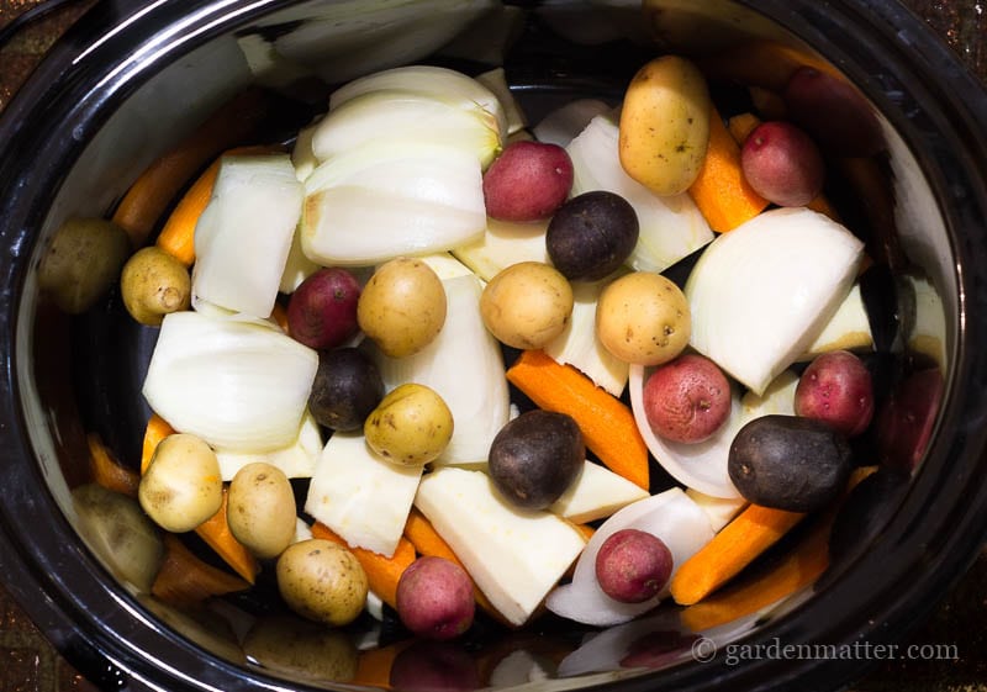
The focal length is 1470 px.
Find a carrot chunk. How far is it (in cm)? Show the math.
Pixel: (586, 412)
Edges: (521, 354), (648, 468)
Apparent size = √((648 − 521)² + (468 − 354)²) = 171 px
Actual size ≈ 5.7 cm
Depth = focal length × actual size / apparent size = 1470 × 5.7 / 171 = 49.0 cm
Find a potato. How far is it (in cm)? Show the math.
Pixel: (665, 125)
Edges: (659, 194), (671, 56)
Apparent size = √((671 − 659)² + (194 − 56)²) = 139 px
Actual size ≈ 4.5 cm
Depth = focal length × actual size / apparent size = 1470 × 4.5 / 139 = 47.6 cm
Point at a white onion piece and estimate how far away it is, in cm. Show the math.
Pixel: (459, 373)
Edges: (447, 279), (471, 461)
Apparent size = √((471 − 447)² + (461 − 279)²) = 184 px
Actual size ≈ 6.1 cm
Depth = focal length × actual size / apparent size = 1470 × 6.1 / 184 = 48.7 cm
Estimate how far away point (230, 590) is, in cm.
49.2
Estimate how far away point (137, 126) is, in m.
0.469
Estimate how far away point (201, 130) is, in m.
0.493
